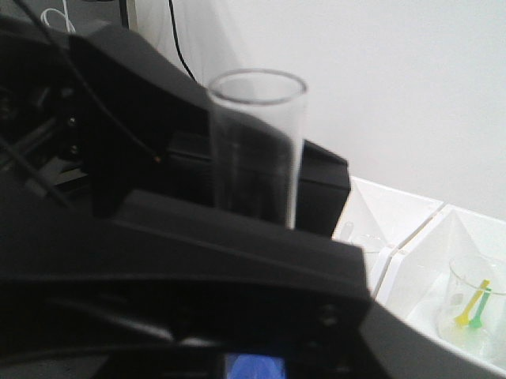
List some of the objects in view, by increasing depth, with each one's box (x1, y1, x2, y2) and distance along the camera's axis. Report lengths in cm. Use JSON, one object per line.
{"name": "clear beaker", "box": [208, 69, 307, 228], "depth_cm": 9.2}
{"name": "clear beaker", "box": [436, 255, 506, 361], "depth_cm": 46.7}
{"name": "green plastic spoon", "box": [469, 287, 492, 328], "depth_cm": 47.0}
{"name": "yellow plastic spoon", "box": [455, 280, 490, 326], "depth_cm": 47.3}
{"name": "white plastic bin", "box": [376, 205, 506, 377], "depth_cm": 50.1}
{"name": "white plastic bin", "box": [333, 177, 443, 295], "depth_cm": 63.2}

